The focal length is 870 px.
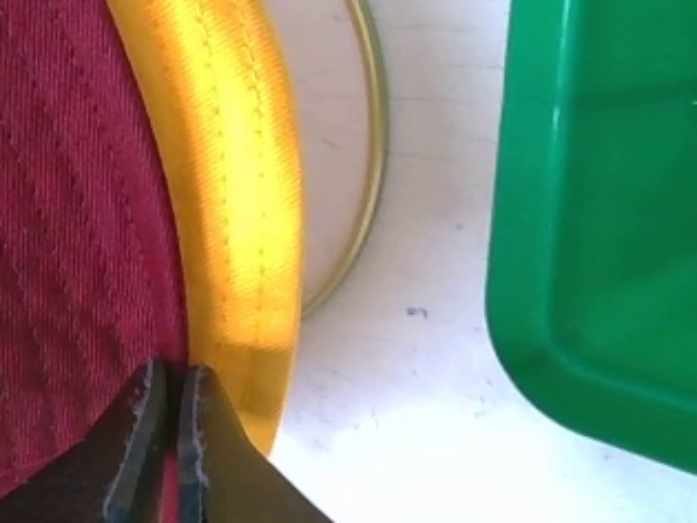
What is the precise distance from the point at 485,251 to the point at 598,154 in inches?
3.11

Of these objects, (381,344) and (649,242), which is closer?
(649,242)

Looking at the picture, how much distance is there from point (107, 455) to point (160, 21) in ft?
0.220

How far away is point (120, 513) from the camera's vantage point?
8.2 centimetres

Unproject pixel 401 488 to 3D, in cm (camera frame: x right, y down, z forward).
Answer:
(1.5, 6.5, 25.2)

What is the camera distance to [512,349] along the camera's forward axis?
0.146m

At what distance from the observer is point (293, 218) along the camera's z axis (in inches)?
5.67

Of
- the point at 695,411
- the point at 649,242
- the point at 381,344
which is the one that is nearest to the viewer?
the point at 695,411

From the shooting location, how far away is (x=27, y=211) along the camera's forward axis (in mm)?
138

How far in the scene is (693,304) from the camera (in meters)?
0.164

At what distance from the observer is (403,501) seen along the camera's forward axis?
0.252 m

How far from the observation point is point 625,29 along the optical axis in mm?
140

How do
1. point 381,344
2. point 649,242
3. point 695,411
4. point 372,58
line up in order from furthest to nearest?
point 381,344 > point 372,58 > point 649,242 > point 695,411

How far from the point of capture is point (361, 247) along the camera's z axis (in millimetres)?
244

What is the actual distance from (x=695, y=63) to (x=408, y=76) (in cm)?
7.7

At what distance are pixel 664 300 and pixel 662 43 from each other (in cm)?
4.4

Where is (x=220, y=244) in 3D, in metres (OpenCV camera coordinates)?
(-0.021, -0.003, 0.138)

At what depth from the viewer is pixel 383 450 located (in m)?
0.254

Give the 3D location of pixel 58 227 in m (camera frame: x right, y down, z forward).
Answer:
(-0.048, -0.006, 0.139)

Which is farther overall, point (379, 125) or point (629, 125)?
point (379, 125)

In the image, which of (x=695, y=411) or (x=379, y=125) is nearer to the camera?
(x=695, y=411)

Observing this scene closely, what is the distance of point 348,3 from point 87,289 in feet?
0.392

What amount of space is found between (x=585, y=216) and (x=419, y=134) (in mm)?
87
